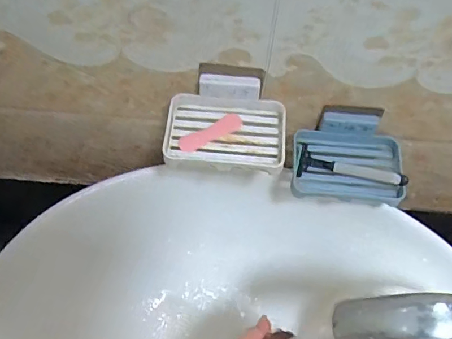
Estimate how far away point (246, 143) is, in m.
0.450
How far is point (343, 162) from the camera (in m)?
0.498
